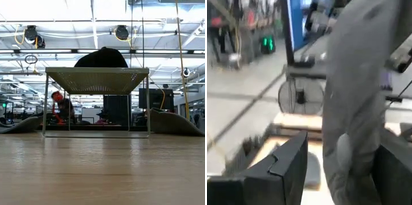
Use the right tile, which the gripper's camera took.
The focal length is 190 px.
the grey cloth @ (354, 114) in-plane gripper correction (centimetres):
right: 0.6, up: 2.4
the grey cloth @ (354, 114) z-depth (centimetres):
8.1
